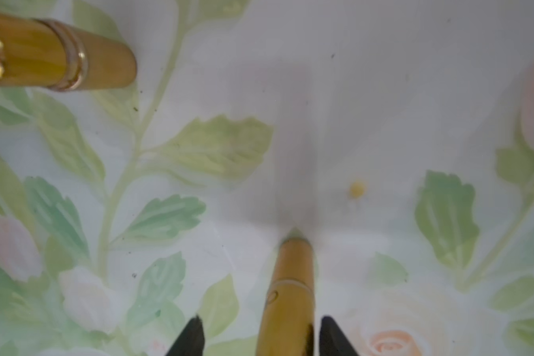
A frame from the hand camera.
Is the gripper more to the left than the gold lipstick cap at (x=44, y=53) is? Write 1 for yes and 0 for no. 0
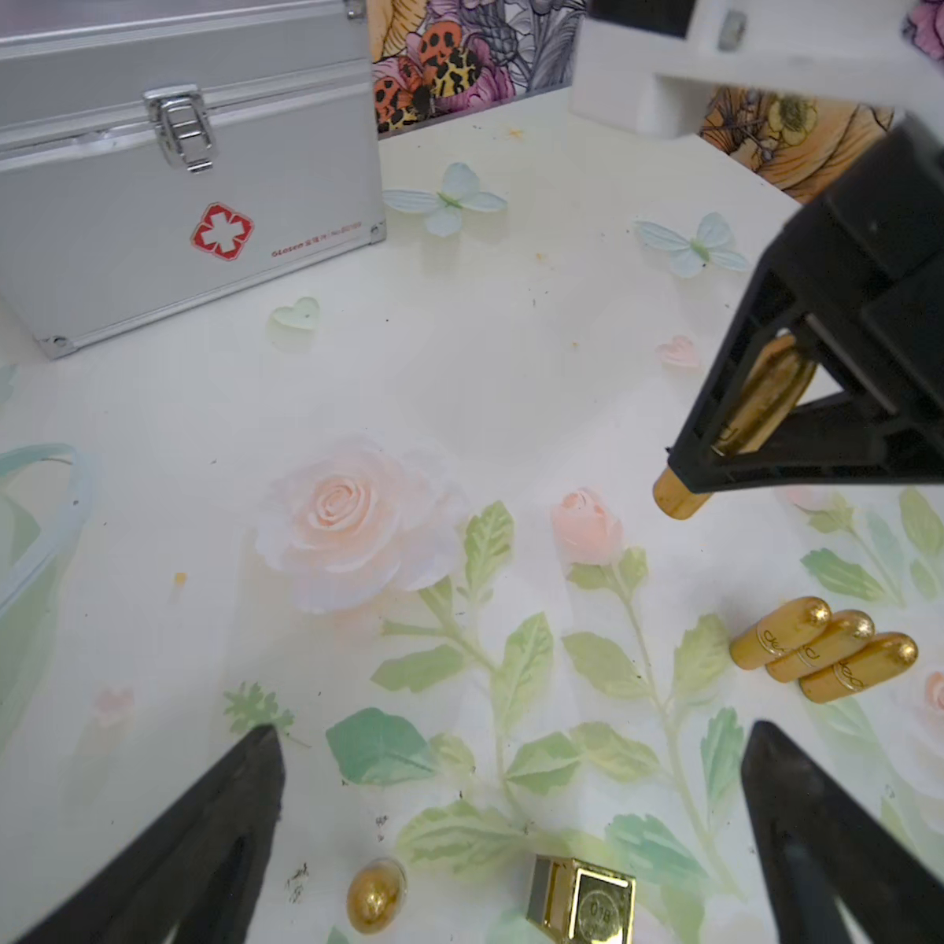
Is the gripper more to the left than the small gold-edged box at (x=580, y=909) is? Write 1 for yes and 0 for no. 1
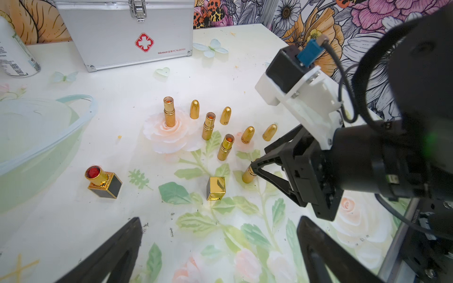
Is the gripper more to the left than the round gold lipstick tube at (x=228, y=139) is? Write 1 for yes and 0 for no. 1
